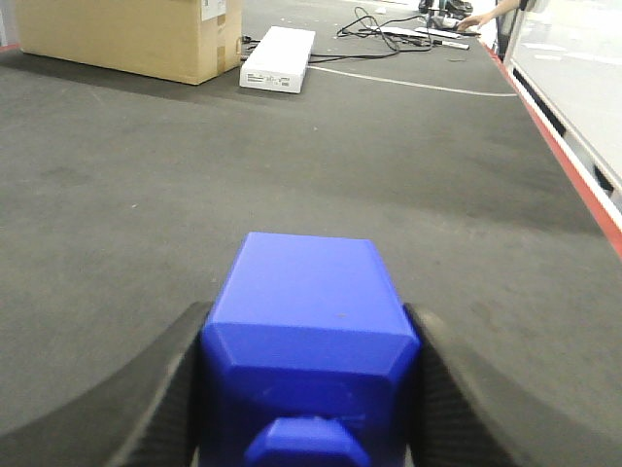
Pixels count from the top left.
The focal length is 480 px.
Input: Say how far the point at (371, 293) is from the point at (270, 370). (in centimeters) Return JSON.
Output: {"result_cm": 3.6}
Input: Say how far the point at (431, 319) is from the point at (258, 286). (in centimeters) Return JSON.
Output: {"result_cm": 4.2}
Input: Say how far the point at (46, 26) is from the point at (251, 160). (in centimeters) Return JSON.
Output: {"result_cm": 70.0}
Input: What's the distance from my viewpoint to the point at (46, 26), in centimeters? Return JSON.
Output: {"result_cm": 110.2}
Input: closer one? the point at (270, 370) / the point at (258, 286)
Return JSON.
Output: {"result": "point at (270, 370)"}
Input: Range to the point at (431, 319), in centimeters? Return JSON.
Output: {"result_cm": 10.6}
Input: Along the viewing direction, how far away is the point at (251, 160), in centimeters? Return JSON.
Output: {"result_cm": 76.4}
